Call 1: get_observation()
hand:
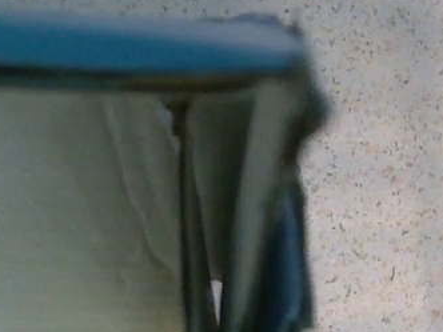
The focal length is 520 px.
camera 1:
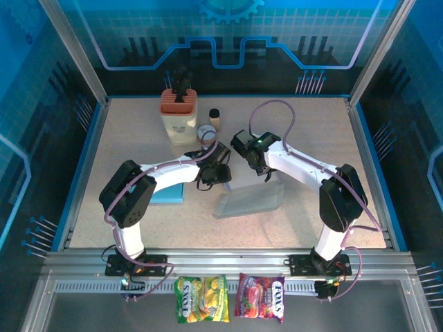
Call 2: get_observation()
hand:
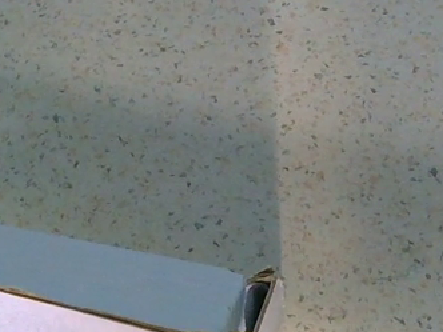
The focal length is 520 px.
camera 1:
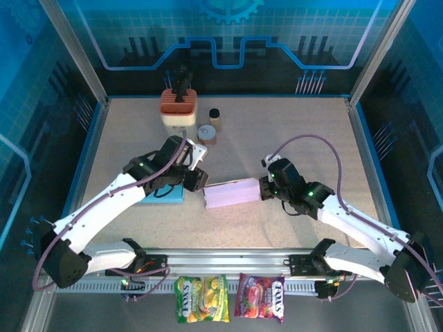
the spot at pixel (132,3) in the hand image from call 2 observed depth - 29.1 cm.
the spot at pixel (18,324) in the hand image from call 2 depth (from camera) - 9.6 cm.
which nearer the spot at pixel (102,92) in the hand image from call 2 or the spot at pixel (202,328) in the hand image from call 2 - The spot at pixel (202,328) in the hand image from call 2.
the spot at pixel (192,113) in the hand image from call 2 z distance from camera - 26.4 cm.
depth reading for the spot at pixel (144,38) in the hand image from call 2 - 28.3 cm.
